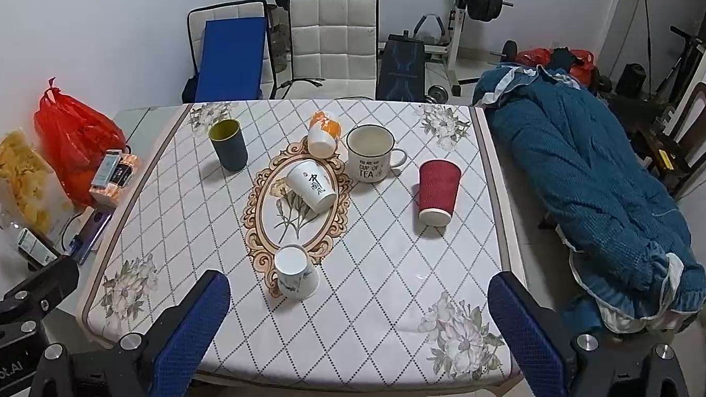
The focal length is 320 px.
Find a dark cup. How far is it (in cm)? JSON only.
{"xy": [229, 144], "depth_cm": 62.4}
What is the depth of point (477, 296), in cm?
50.7
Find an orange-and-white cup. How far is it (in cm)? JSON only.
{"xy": [323, 134], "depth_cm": 67.4}
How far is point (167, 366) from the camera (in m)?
0.069
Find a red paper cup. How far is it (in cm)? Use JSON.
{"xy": [436, 192], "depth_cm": 57.5}
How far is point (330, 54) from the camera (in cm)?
138.2
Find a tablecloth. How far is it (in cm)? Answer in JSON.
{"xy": [385, 327], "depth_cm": 47.7}
